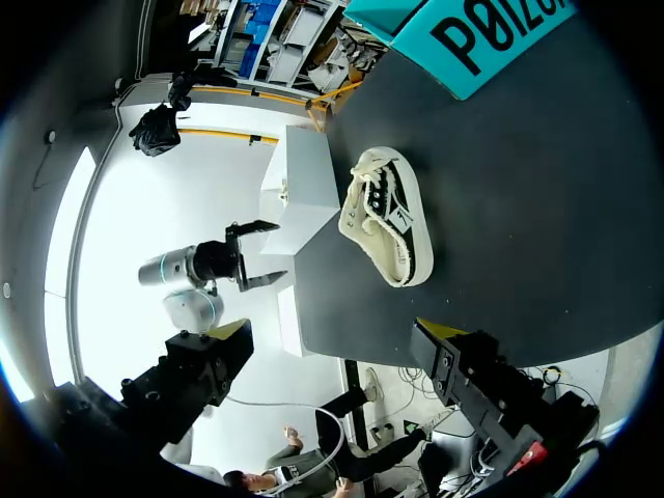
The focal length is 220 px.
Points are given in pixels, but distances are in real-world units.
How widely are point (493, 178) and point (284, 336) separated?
62.12 inches

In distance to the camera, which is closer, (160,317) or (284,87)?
(160,317)

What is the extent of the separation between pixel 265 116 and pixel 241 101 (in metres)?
0.326

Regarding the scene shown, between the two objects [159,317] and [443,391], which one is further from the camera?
[159,317]

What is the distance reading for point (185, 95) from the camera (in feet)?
4.129

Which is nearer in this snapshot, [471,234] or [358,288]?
[471,234]

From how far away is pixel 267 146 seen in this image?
1.953m

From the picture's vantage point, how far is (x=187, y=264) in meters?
0.367

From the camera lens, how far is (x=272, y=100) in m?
1.897

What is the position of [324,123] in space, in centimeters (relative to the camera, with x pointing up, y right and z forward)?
(135.1, -10.5, 213.6)

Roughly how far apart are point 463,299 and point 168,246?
180.0 cm

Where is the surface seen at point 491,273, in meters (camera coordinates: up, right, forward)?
(-0.034, 0.198, 0.221)

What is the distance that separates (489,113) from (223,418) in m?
2.102

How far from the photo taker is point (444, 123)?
275 millimetres

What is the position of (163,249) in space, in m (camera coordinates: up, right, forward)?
(-0.021, -1.304, 1.302)

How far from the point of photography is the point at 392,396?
51.99 inches

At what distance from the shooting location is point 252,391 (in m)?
1.337

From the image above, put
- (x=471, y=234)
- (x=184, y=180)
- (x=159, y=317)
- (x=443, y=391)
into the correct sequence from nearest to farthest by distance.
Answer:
(x=443, y=391) → (x=471, y=234) → (x=159, y=317) → (x=184, y=180)

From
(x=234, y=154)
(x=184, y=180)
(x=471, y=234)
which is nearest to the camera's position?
(x=471, y=234)

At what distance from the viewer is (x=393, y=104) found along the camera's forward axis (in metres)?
0.374

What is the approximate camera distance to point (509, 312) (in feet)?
0.628

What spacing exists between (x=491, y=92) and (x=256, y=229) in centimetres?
47.3

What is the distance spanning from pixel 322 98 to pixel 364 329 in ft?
6.843
